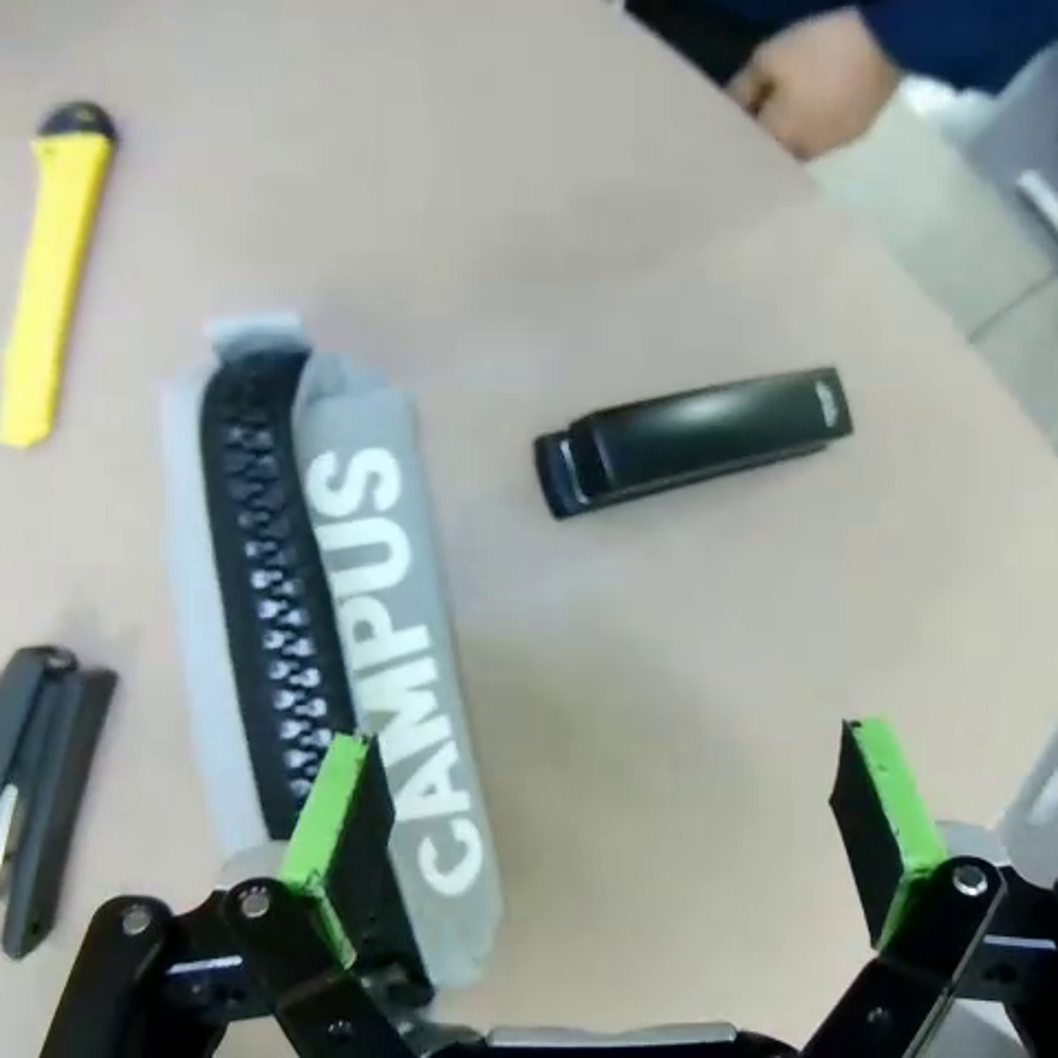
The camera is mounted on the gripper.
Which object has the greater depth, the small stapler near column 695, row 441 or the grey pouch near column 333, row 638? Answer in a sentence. Seen from the camera, of the small stapler near column 695, row 441 and the grey pouch near column 333, row 638 the further one is the small stapler.
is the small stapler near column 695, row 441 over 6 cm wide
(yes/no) No
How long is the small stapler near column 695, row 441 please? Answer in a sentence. The physical length of the small stapler near column 695, row 441 comes to roughly 12.0 cm.
